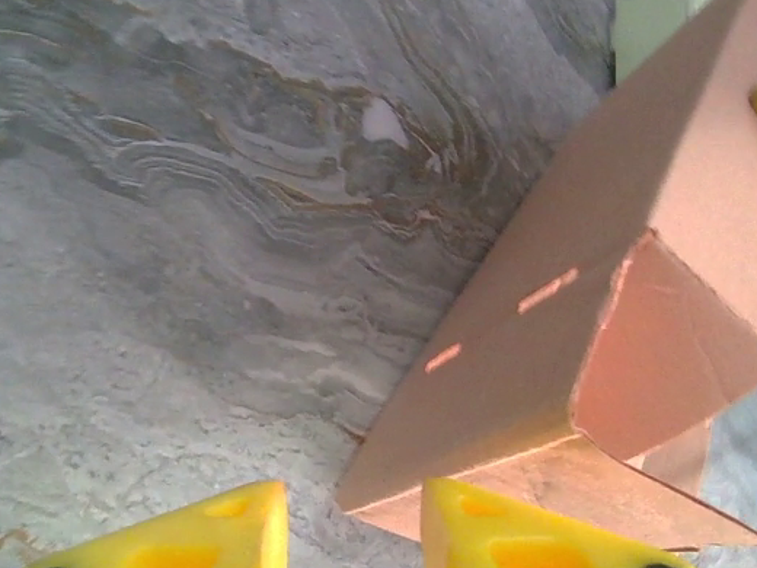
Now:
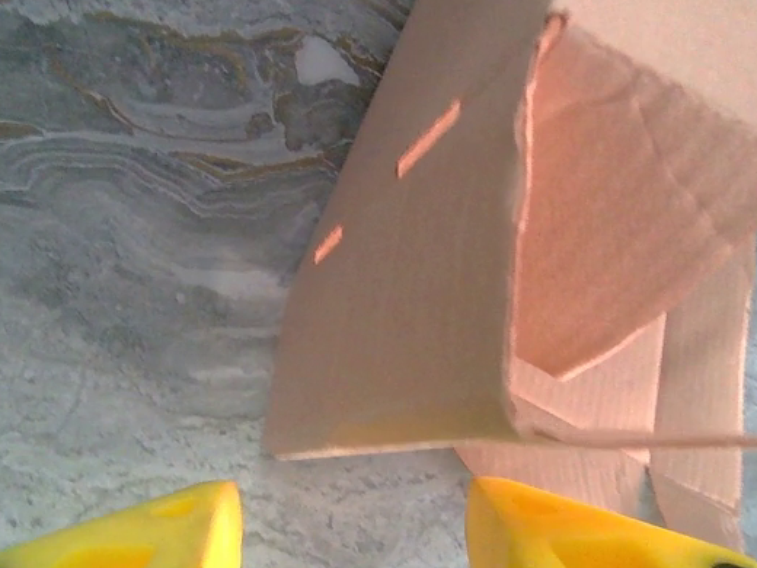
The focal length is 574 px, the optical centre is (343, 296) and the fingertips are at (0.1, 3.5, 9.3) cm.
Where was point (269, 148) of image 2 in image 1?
[332, 189]
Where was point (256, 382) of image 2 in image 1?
[293, 387]
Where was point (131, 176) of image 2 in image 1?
[224, 192]
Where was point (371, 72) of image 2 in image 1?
[418, 139]
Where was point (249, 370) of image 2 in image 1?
[289, 376]
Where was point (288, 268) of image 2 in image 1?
[332, 295]
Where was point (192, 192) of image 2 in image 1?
[268, 216]
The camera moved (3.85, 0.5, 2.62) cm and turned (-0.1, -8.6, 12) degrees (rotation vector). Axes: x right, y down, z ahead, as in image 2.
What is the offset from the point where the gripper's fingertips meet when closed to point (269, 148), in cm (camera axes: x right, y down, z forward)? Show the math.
Match in image 1: (332, 189)
Lens distortion: small
Without the rotation = (332, 189) rotated by (0.1, 8.6, -12) degrees = (396, 183)
Disparity in x = 396 - 269 = 127 px
Pixels from centre = 396 - 343 = 53 px
Depth = (focal length × move right - pixels from centre × move ahead) / disparity = (574 × 3.85 - 53 × 2.62) / 127 = (2209.9 - 138.86) / 127 = 2071.04 / 127 = 16.3 cm
Right of the camera = (x - centre x) × depth / focal length = (269 - 343) × 16.3 / 574 = -2.1 cm
Down from the camera = (y - centre y) × depth / focal length = (148 - 296) × 16.3 / 574 = -4.2 cm
From the fingertips = (right, down, depth) - fingertips = (-2.1, -4.2, 16.3) - (0.1, 3.5, 9.3) = (-2.2, -7.7, 7.0) cm
Between the fingers? no
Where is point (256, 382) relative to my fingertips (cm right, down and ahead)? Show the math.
Match in image 1: (293, 387)
Lens distortion: small
Without the rotation = (293, 387) rotated by (0.1, 8.6, -12) degrees = (399, 385)
Disparity in x = 399 - 256 = 143 px
Pixels from centre = 399 - 343 = 56 px
Depth = (focal length × move right - pixels from centre × move ahead) / disparity = (574 × 3.85 - 56 × 2.62) / 143 = (2209.9 - 146.72) / 143 = 2063.18 / 143 = 14.4 cm
Right of the camera = (x - centre x) × depth / focal length = (256 - 343) × 14.4 / 574 = -2.2 cm
Down from the camera = (y - centre y) × depth / focal length = (382 - 296) × 14.4 / 574 = 2.2 cm
From the fingertips = (right, down, depth) - fingertips = (-2.2, 2.2, 14.4) - (0.1, 3.5, 9.3) = (-2.3, -1.3, 5.1) cm
Between the fingers? no
